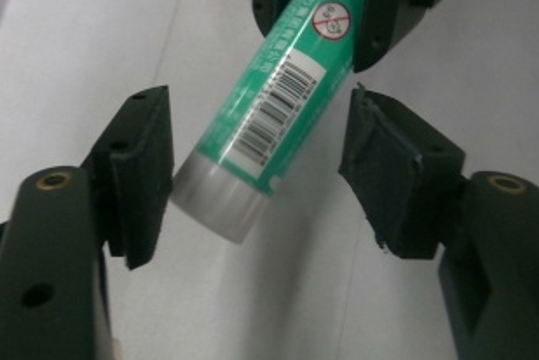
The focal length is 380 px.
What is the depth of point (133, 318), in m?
0.139
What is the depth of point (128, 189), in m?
0.077
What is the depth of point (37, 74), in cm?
18.1
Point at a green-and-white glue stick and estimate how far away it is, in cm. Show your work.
Location: (232, 172)
Opposite edges: (253, 61), (323, 107)
Size in pixels = √((323 - 253)² + (107 - 61)²) = 84 px
True size ≈ 2.2 cm
Depth = focal length × true size / size in pixels = 380 × 2.2 / 84 = 10.0 cm
